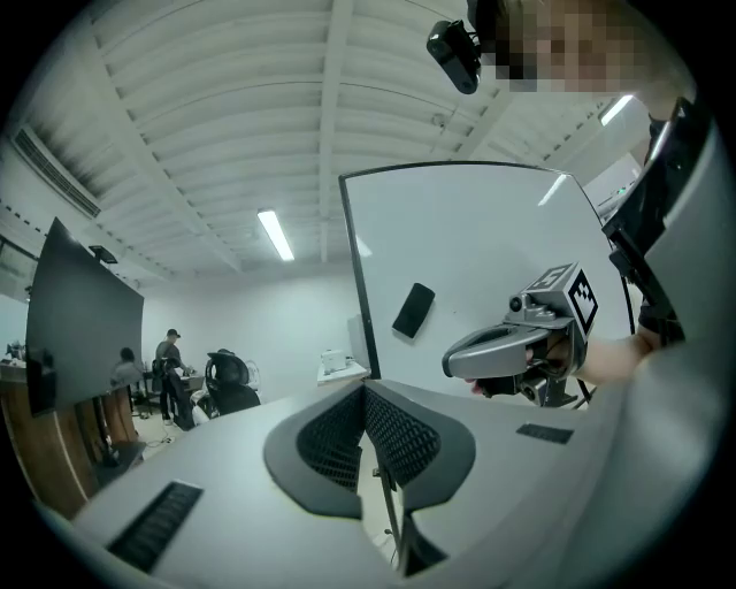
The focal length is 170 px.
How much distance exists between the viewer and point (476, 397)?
0.33 metres

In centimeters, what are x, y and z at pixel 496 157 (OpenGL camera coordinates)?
(170.0, 175.2, -159.9)

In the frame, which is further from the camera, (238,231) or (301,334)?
(301,334)

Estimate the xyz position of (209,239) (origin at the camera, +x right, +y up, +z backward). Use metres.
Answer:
(-2.284, 0.757, -1.991)

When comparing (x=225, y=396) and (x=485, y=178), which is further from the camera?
(x=225, y=396)

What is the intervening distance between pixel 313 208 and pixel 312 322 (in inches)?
77.16

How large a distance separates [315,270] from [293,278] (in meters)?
0.46

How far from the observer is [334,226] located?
2681 mm

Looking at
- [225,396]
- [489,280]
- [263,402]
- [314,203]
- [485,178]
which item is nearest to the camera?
[489,280]

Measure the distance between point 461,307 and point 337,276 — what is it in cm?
319.0

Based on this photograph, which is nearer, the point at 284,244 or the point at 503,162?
the point at 503,162

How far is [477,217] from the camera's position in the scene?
418 millimetres

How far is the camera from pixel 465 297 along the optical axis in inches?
14.83

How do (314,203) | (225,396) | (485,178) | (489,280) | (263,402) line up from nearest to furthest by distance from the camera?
1. (489,280)
2. (485,178)
3. (225,396)
4. (314,203)
5. (263,402)

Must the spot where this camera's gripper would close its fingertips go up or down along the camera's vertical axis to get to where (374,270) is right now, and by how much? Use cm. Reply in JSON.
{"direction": "up", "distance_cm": 10.2}

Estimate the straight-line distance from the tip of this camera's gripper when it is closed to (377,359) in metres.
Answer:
0.27

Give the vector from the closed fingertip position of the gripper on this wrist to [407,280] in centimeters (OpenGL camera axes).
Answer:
(9.0, 8.0, -28.6)

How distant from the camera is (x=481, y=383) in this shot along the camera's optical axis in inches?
6.90

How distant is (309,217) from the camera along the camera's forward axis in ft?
7.80

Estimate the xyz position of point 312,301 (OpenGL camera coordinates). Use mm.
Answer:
(-1011, -202, -3209)

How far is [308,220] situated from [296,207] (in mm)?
321

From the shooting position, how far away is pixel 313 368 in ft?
9.48

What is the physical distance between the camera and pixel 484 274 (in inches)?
15.13

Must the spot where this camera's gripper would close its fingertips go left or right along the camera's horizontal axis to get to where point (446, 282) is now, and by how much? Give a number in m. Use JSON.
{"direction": "right", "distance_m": 0.184}

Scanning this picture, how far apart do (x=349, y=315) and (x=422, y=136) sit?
2937mm

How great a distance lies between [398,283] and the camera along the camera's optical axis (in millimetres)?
396

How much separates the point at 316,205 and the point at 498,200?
7.283 feet
